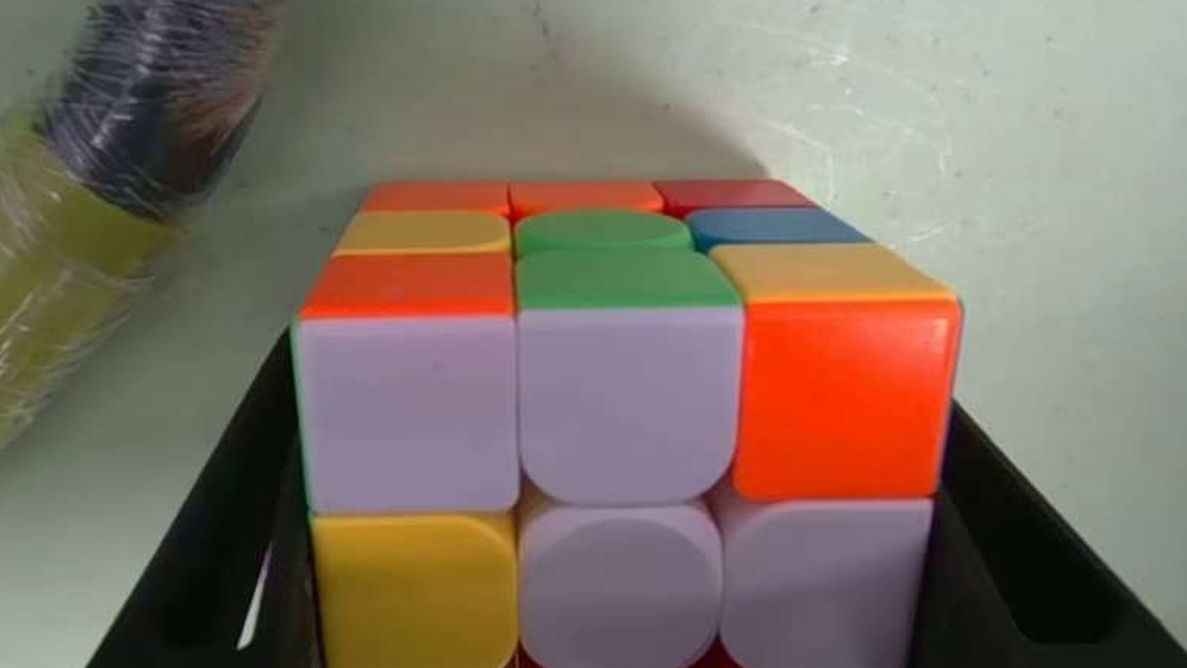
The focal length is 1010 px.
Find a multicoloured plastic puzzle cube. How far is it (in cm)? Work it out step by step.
Pixel: (626, 368)
Opposite edges: (311, 506), (930, 503)
Size in pixels = sqrt((930 - 311)**2 + (506 - 503)**2) = 619 px
True size ~ 5.8 cm
Depth = focal length * true size / size in pixels = 1010 * 5.8 / 619 = 9.5 cm
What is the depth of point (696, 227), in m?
0.113
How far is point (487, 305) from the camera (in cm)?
9.0
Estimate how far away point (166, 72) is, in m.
0.097
